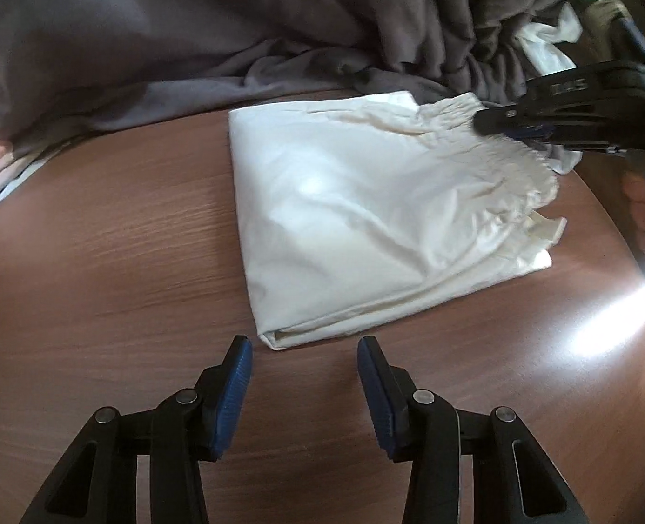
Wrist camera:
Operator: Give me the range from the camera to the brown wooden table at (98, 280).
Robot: I'd say 15 centimeters.
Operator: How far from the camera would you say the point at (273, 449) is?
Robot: The depth is 10 centimeters.
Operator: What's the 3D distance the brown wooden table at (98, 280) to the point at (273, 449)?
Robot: My estimate is 15 centimeters.
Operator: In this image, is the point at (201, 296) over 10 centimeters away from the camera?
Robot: yes
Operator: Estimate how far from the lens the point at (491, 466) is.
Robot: 5 centimeters.
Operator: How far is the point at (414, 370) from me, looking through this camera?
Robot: Somewhere near 13 centimeters.
